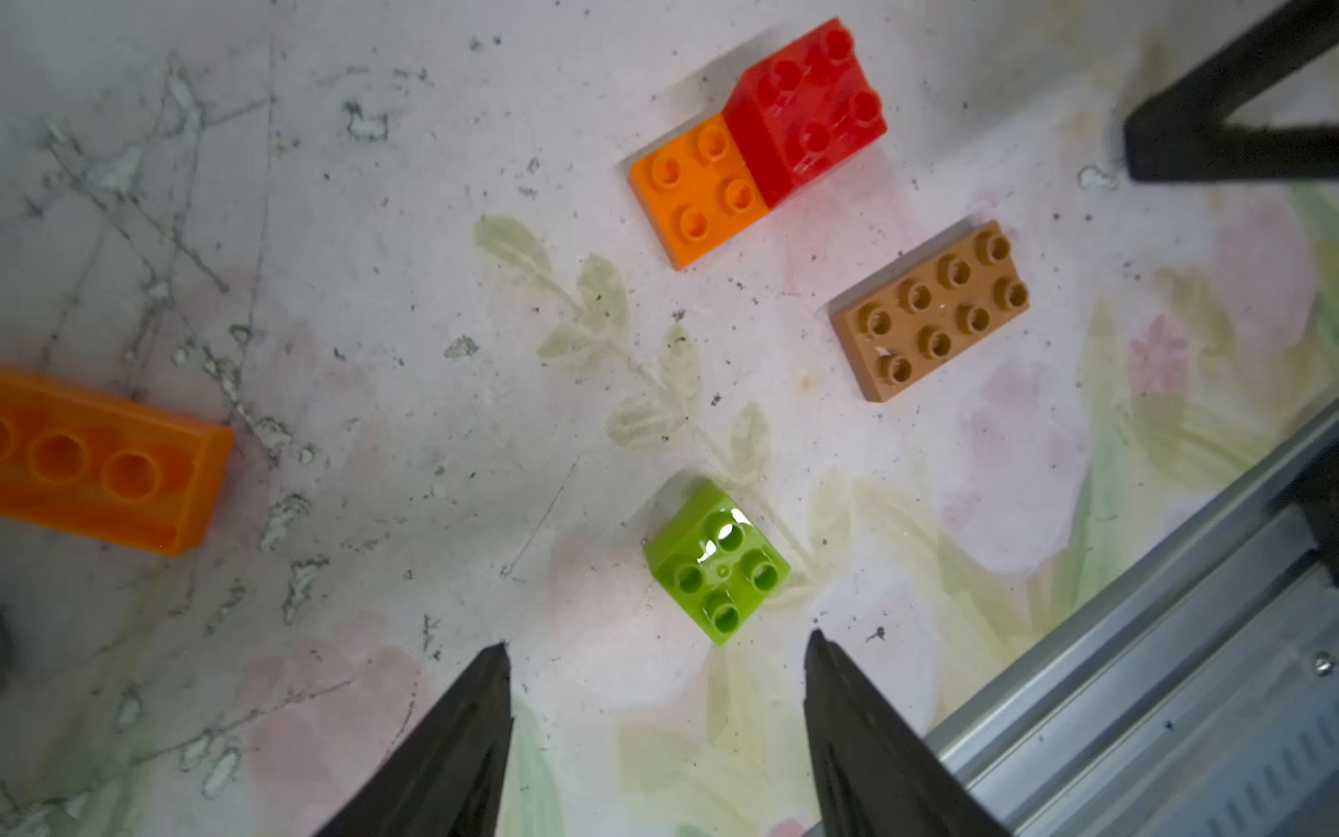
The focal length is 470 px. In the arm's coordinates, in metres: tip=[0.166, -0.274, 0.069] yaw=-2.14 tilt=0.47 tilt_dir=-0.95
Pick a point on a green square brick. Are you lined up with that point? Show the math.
Green square brick: at (717, 561)
Where the gripper would land: (626, 563)
Offset right in the image ≈ 0.025 m
Offset up in the image ≈ 0.006 m
Image right, in the arm's axes = (cos(yaw), sin(yaw)) = (cos(-2.14), sin(-2.14)) = (-0.539, -0.842)
Image up, in the arm's axes = (-sin(yaw), cos(yaw)) = (0.842, -0.539)
Move = offset right × image right + offset up × image up = 0.025 × (-0.539, -0.842) + 0.006 × (0.842, -0.539) = (-0.008, -0.024) m
New position = tip + move = (0.166, -0.274) + (-0.008, -0.024) = (0.158, -0.298) m
Length of the move = √((-0.008)² + (-0.024)²) = 0.025 m
Lined up (within 0.02 m)? 0.025 ≥ 0.02, so no
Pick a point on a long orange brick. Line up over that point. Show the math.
Long orange brick: at (109, 464)
Where the gripper would land: (626, 563)
Offset right in the image ≈ -0.131 m
Offset up in the image ≈ 0.036 m
Image right, in the arm's axes = (cos(yaw), sin(yaw)) = (cos(-2.14), sin(-2.14)) = (-0.539, -0.842)
Image up, in the arm's axes = (-sin(yaw), cos(yaw)) = (0.842, -0.539)
Move = offset right × image right + offset up × image up = -0.131 × (-0.539, -0.842) + 0.036 × (0.842, -0.539) = (0.101, 0.091) m
New position = tip + move = (0.166, -0.274) + (0.101, 0.091) = (0.267, -0.183) m
Length of the move = √(0.101² + 0.091²) = 0.136 m
Lined up to begin with (within 0.02 m)? 0.136 ≥ 0.02, so no
